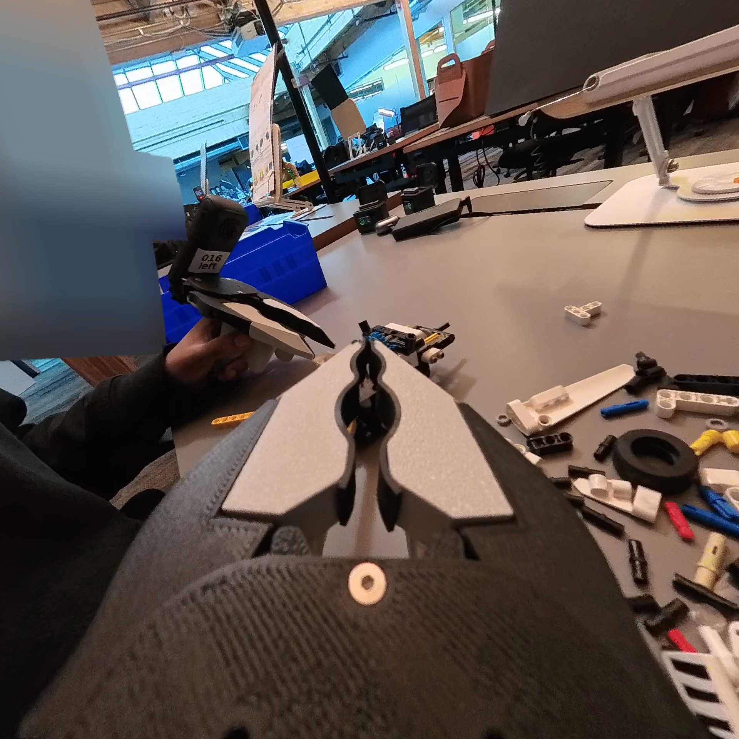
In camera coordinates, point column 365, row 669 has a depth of 4.1 centimetres.
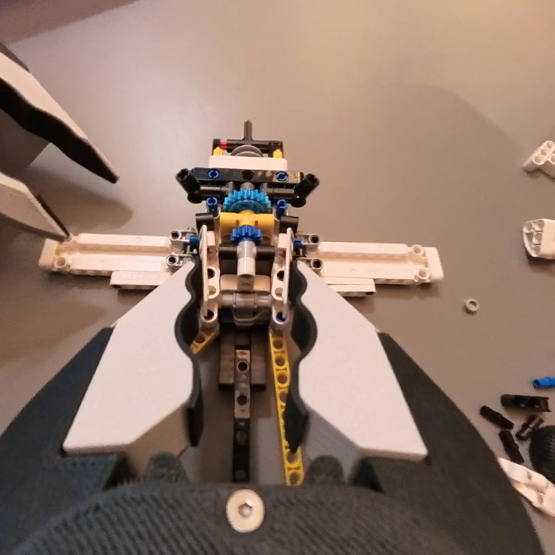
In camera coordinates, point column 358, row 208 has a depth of 21.7 centimetres.
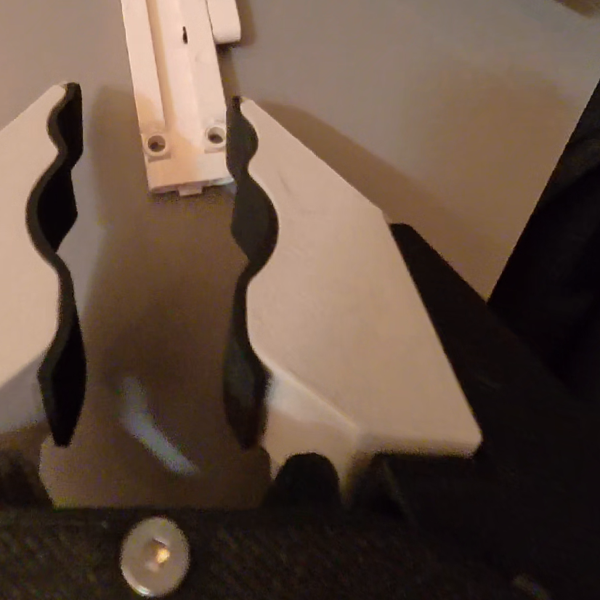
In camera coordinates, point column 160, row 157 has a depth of 14.9 centimetres.
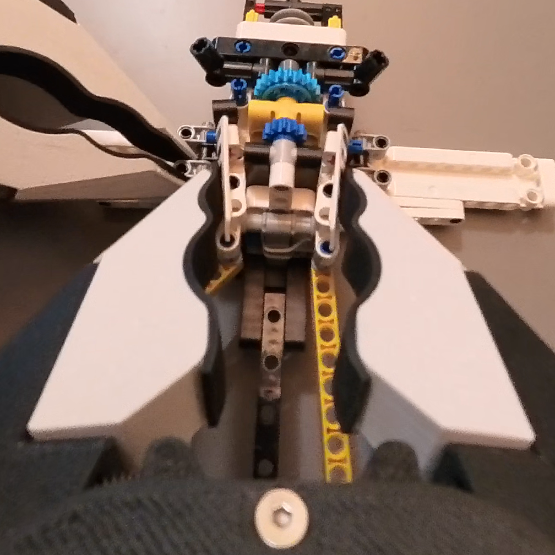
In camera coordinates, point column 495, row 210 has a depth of 19.2 centimetres.
